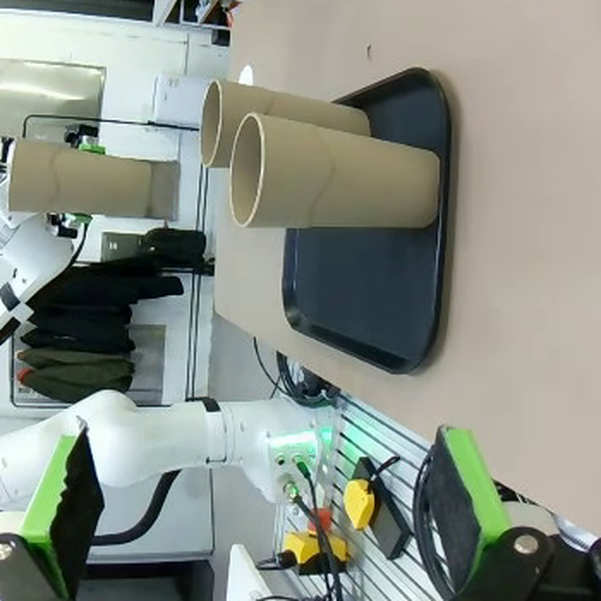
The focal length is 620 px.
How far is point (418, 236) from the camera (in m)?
0.516
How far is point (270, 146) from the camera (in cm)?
42.4
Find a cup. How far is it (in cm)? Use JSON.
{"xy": [299, 174], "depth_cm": 43.2}
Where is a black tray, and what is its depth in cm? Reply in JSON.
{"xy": [359, 285], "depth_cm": 61.9}
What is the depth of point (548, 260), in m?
0.367
